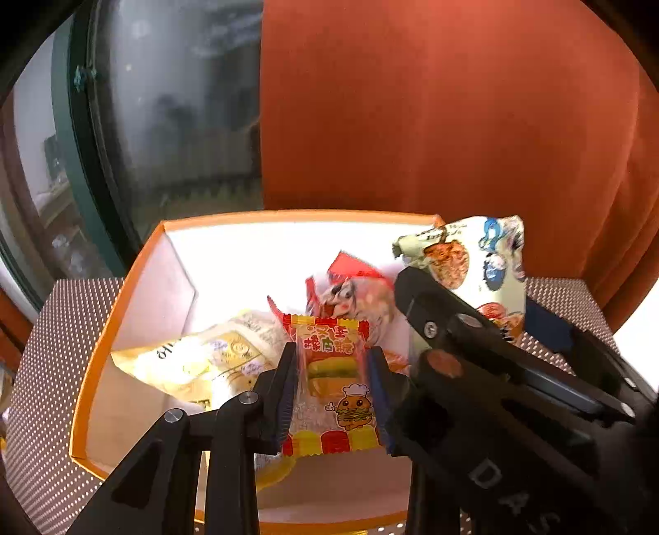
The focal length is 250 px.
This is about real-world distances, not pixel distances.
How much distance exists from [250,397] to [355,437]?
0.049 meters

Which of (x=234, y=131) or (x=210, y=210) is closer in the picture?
(x=234, y=131)

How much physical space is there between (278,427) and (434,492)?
5.1 cm

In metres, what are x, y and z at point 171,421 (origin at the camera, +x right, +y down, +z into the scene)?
(-0.050, 0.040, 0.058)

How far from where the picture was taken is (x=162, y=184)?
305mm

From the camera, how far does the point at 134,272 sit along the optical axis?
0.154m

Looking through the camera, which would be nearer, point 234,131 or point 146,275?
point 146,275

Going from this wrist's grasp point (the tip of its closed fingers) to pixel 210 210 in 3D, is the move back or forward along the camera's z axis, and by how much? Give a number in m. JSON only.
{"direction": "forward", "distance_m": 0.224}

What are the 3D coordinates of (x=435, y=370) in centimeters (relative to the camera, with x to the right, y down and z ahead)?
(2.9, 2.4, 6.7)

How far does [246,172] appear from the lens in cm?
31.5

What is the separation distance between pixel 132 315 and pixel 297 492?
18.6cm

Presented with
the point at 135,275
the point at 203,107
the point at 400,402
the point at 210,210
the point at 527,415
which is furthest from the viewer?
the point at 210,210

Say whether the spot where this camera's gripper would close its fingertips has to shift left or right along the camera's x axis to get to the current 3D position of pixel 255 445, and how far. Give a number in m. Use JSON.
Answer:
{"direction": "left", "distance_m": 0.023}

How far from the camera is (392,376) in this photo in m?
0.091

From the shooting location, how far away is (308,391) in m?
0.105

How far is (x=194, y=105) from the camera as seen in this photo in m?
0.225

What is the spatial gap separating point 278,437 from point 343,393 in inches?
1.78

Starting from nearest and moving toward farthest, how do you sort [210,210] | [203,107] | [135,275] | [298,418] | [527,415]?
[527,415] → [298,418] → [135,275] → [203,107] → [210,210]

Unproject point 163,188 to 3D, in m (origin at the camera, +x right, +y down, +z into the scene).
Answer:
(-0.272, -0.160, 0.311)

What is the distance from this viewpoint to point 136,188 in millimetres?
296

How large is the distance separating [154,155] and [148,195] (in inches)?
2.99

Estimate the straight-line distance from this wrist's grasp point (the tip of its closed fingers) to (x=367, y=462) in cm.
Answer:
11.7

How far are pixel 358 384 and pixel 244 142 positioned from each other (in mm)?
322

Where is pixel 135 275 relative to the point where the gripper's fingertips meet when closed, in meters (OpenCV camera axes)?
(-0.158, -0.046, 0.025)

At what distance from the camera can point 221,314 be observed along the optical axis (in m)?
0.223

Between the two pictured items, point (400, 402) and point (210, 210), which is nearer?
point (400, 402)

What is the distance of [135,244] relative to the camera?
1.230ft
